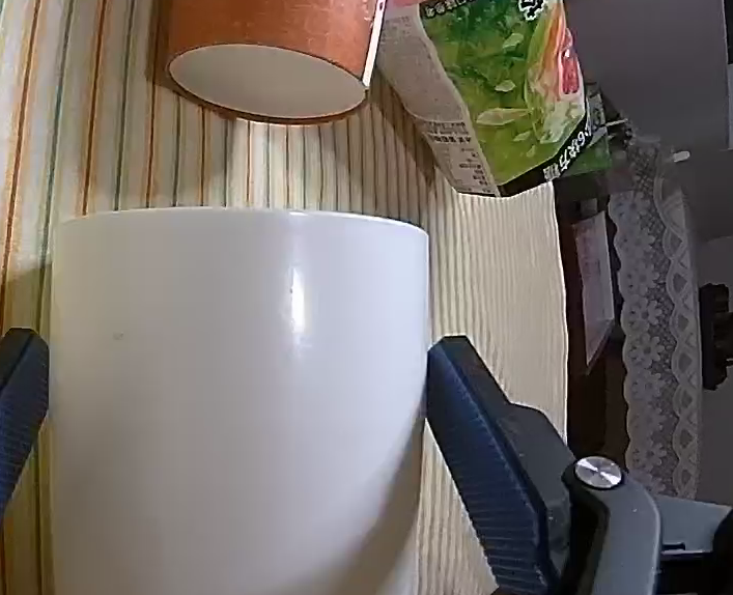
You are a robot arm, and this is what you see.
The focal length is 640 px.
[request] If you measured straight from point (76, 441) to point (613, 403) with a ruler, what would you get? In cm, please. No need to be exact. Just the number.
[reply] 123
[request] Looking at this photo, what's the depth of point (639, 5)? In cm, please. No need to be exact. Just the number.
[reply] 57
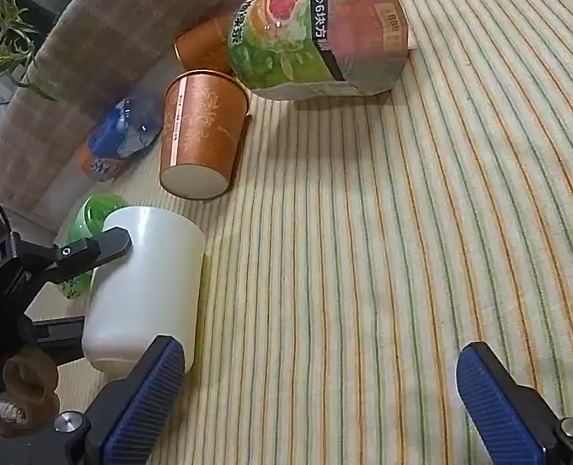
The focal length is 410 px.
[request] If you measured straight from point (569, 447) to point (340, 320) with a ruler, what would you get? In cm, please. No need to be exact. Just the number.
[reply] 14
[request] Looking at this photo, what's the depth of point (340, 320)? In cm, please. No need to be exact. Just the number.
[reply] 19
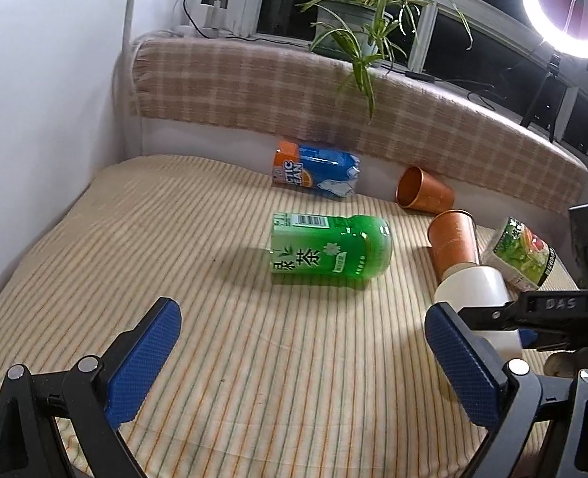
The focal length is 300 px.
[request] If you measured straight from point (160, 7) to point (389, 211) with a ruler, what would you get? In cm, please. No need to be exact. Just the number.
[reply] 56
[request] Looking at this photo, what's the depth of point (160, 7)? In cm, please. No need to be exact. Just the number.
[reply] 39
